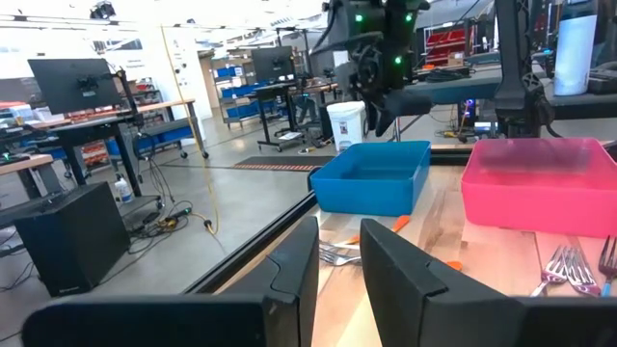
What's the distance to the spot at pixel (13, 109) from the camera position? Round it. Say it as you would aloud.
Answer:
three hundred thirty-five centimetres
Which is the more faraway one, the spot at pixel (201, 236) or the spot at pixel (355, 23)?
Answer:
the spot at pixel (201, 236)
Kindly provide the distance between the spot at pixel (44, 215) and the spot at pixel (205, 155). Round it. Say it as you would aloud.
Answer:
three hundred forty-five centimetres
